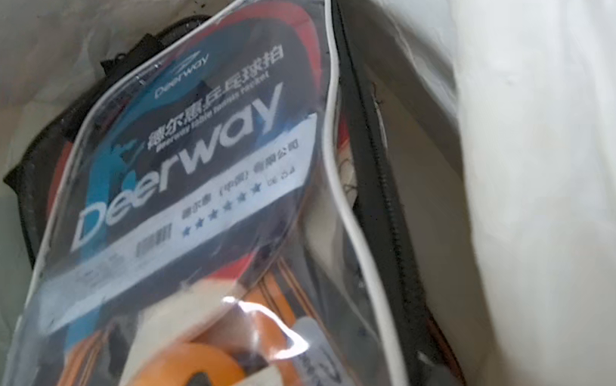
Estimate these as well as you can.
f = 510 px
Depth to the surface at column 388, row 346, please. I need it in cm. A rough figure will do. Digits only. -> 11
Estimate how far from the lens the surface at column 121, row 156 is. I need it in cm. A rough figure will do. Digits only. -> 22
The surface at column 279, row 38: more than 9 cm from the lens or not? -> yes
